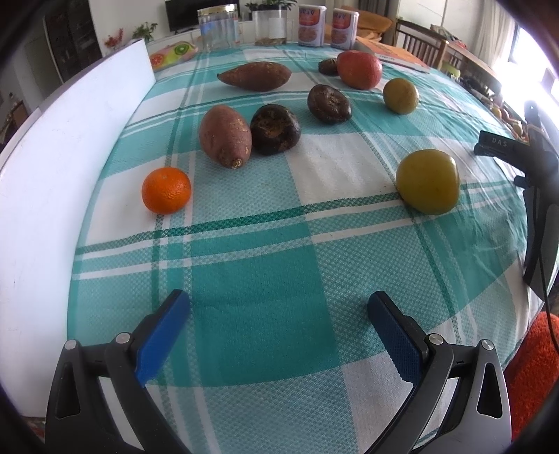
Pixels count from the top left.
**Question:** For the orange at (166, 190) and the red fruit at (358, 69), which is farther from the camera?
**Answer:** The red fruit.

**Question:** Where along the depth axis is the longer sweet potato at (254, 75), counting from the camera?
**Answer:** 20.3 cm.

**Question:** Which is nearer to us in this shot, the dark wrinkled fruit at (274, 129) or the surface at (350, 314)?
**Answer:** The surface at (350, 314).

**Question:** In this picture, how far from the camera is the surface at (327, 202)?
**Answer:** 14.0 cm.

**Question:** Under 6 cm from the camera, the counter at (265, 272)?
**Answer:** No.

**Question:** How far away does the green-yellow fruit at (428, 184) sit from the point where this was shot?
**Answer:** 11.3 cm.

